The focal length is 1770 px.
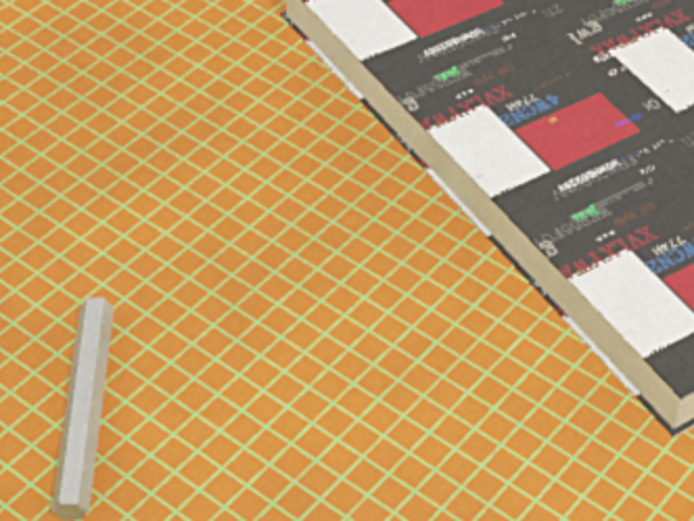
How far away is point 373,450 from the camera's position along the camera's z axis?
0.49 m

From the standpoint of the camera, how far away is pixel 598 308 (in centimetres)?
49.9

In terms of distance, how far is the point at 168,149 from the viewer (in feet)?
1.86

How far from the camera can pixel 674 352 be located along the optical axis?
1.601ft

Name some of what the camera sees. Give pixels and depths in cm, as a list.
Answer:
- book (657, 130): 54.9 cm

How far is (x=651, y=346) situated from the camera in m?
0.49

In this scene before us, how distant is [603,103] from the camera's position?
557 mm

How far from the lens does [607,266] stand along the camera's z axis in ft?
1.67

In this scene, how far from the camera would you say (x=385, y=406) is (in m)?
0.50

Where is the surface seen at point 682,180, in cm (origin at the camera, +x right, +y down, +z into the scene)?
(10.2, -2.4, 53.4)

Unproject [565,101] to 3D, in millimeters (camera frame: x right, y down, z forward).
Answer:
(69, -50, 558)
